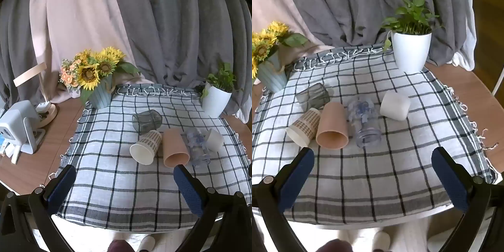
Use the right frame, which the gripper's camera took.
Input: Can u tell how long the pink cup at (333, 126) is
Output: Around 12 cm long.
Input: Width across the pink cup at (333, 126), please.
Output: Something like 7 cm.
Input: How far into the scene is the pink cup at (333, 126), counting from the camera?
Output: The pink cup at (333, 126) sits about 31 cm away.
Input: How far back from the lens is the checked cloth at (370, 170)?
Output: Estimated at 30 cm.
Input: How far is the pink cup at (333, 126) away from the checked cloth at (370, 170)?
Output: The distance is about 12 cm.
